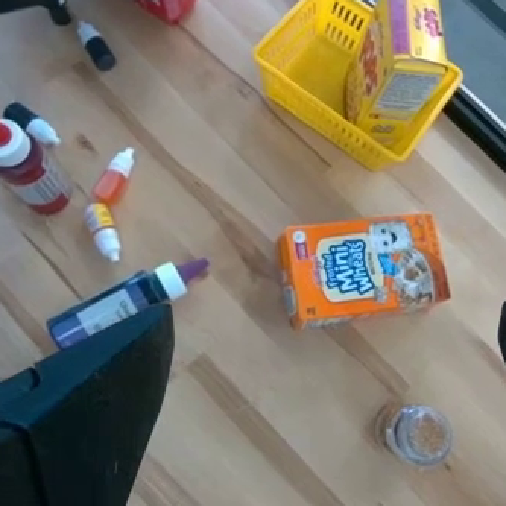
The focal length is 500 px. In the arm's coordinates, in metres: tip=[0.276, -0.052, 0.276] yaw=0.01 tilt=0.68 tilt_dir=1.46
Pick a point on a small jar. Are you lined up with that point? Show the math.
Small jar: pixel (415, 435)
Spot straight below the gripper: (279, 383)
Error right in the picture ≈ 0.090 m
Error up in the picture ≈ -0.035 m
Picture right, in the arm's axes = (cos(yaw), sin(yaw)) = (cos(0.01), sin(0.01)) = (1.000, 0.010)
Picture up, in the arm's axes = (-sin(yaw), cos(yaw)) = (-0.010, 1.000)
Move = error right × picture right + error up × picture up = 0.090 × (1.000, 0.010) + (-0.035) × (-0.010, 1.000) = (0.090, -0.034) m
New position = tip + move = (0.276, -0.052) + (0.090, -0.034) = (0.366, -0.086) m
Distance to move = √(0.090² + (-0.034)²) = 0.096 m
Lined up (within 0.02 m)? 0.096 ≥ 0.02, so no
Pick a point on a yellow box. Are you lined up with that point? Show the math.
Yellow box: pixel (398, 72)
Spot straight below the gripper: (279, 383)
Error right in the picture ≈ 0.073 m
Error up in the picture ≈ 0.203 m
Picture right, in the arm's axes = (cos(yaw), sin(yaw)) = (cos(0.01), sin(0.01)) = (1.000, 0.010)
Picture up, in the arm's axes = (-sin(yaw), cos(yaw)) = (-0.010, 1.000)
Move = error right × picture right + error up × picture up = 0.073 × (1.000, 0.010) + 0.203 × (-0.010, 1.000) = (0.071, 0.204) m
New position = tip + move = (0.276, -0.052) + (0.071, 0.204) = (0.347, 0.152) m
Distance to move = √(0.071² + 0.204²) = 0.216 m
Lined up (within 0.02 m)? 0.216 ≥ 0.02, so no
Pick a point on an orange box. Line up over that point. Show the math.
Orange box: pixel (363, 271)
Spot straight below the gripper: (279, 383)
Error right in the picture ≈ 0.061 m
Error up in the picture ≈ 0.081 m
Picture right, in the arm's axes = (cos(yaw), sin(yaw)) = (cos(0.01), sin(0.01)) = (1.000, 0.010)
Picture up, in the arm's axes = (-sin(yaw), cos(yaw)) = (-0.010, 1.000)
Move = error right × picture right + error up × picture up = 0.061 × (1.000, 0.010) + 0.081 × (-0.010, 1.000) = (0.060, 0.082) m
New position = tip + move = (0.276, -0.052) + (0.060, 0.082) = (0.336, 0.030) m
Distance to move = √(0.060² + 0.082²) = 0.102 m
Lined up before the move (within 0.02 m)? 0.102 ≥ 0.02, so no
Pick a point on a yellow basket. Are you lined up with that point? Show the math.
Yellow basket: pixel (307, 52)
Spot straight below the gripper: (279, 383)
Error right in the picture ≈ 0.021 m
Error up in the picture ≈ 0.302 m
Picture right, in the arm's axes = (cos(yaw), sin(yaw)) = (cos(0.01), sin(0.01)) = (1.000, 0.010)
Picture up, in the arm's axes = (-sin(yaw), cos(yaw)) = (-0.010, 1.000)
Move = error right × picture right + error up × picture up = 0.021 × (1.000, 0.010) + 0.302 × (-0.010, 1.000) = (0.018, 0.302) m
New position = tip + move = (0.276, -0.052) + (0.018, 0.302) = (0.294, 0.250) m
Distance to move = √(0.018² + 0.302²) = 0.303 m
Lined up (within 0.02 m)? 0.303 ≥ 0.02, so no
